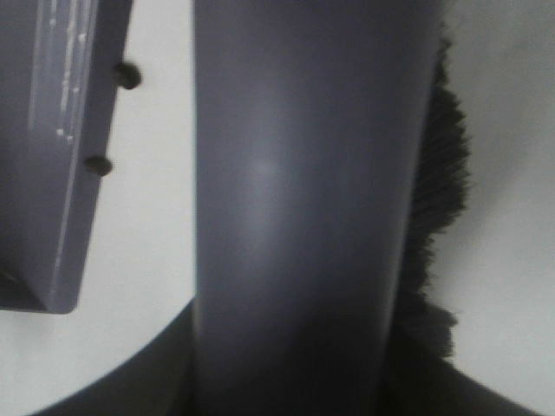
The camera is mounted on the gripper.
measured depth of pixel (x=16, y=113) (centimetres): 16.5
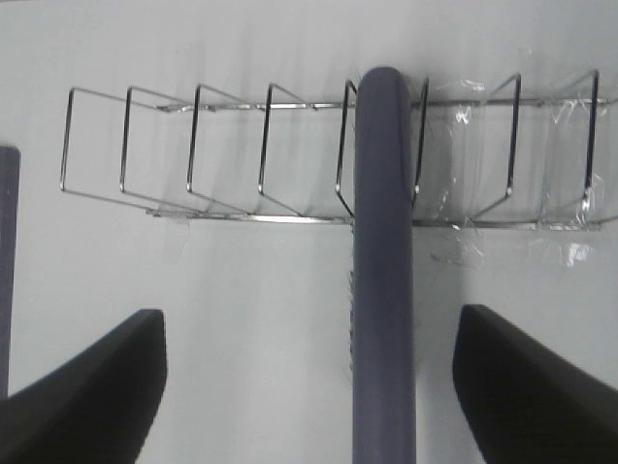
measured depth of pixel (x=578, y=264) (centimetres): 30.7
